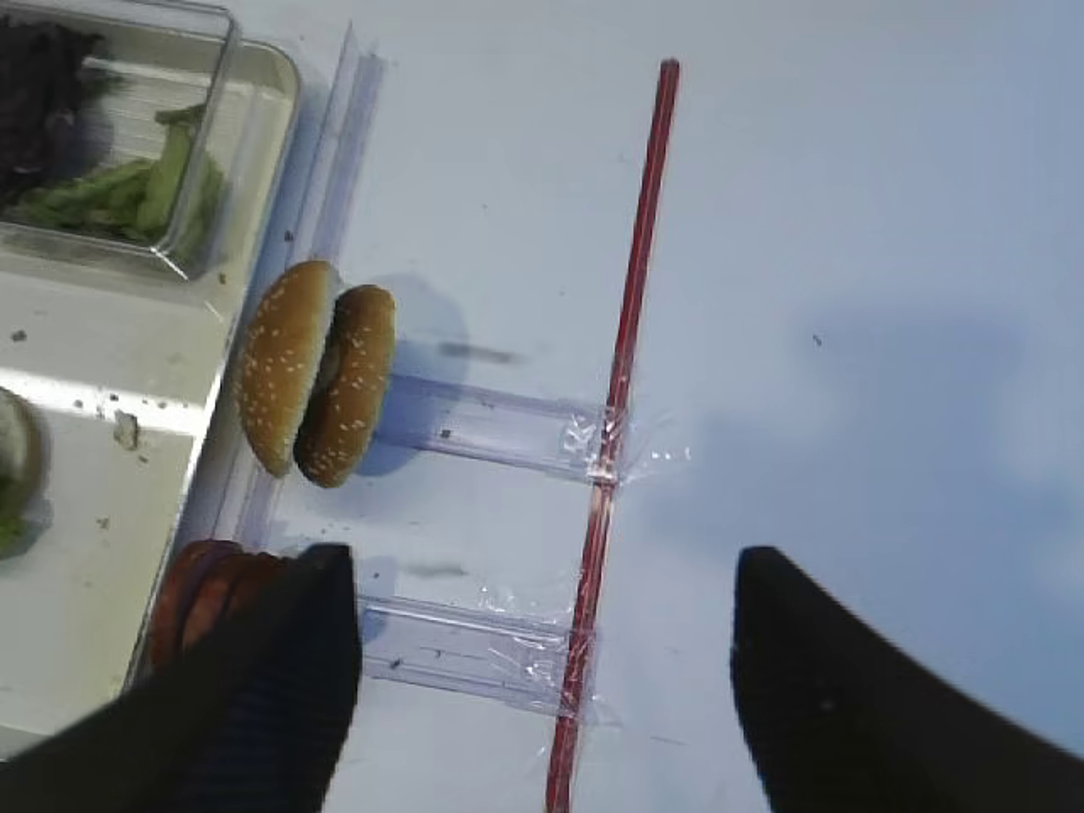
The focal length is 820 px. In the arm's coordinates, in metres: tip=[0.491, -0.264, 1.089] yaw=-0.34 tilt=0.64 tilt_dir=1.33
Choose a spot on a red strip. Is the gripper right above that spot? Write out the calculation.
Red strip: pixel (563, 757)
Going straight down, the gripper lands at: (579, 604)
Gap right in the image: about -0.008 m
Gap up in the image: about -0.067 m
Image right, in the arm's axes = (cos(yaw), sin(yaw)) = (cos(-0.34), sin(-0.34)) = (0.943, -0.333)
Image up, in the arm's axes = (-sin(yaw), cos(yaw)) = (0.333, 0.943)
Move = gap right * image right + gap up * image up = -0.008 * (0.943, -0.333) + (-0.067) * (0.333, 0.943) = (-0.030, -0.061) m
Target = tip + move = (0.491, -0.264) + (-0.030, -0.061) = (0.461, -0.325) m
Distance to move = sqrt((-0.030)^2 + (-0.061)^2) = 0.068 m
Lined up (within 0.02 m)? 0.068 >= 0.02, so no
